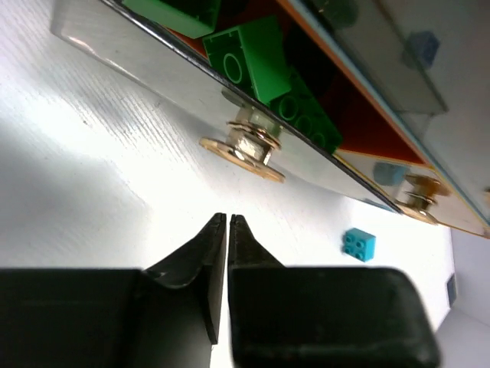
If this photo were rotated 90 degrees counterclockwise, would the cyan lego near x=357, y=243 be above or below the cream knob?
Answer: above
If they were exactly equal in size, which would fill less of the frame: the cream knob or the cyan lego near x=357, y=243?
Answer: the cyan lego
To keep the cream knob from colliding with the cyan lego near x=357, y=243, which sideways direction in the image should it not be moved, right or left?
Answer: right
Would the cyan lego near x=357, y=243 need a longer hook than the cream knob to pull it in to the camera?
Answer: yes
